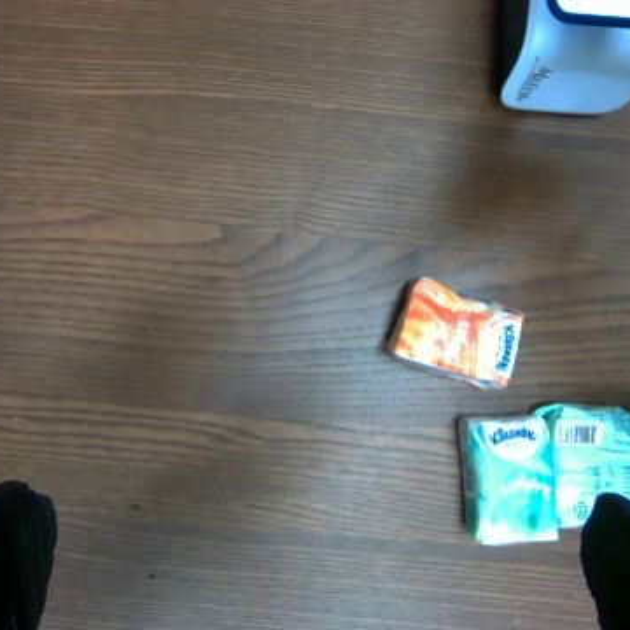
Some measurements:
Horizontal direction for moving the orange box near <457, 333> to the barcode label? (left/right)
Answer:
right
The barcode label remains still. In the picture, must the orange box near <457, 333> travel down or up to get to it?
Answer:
down
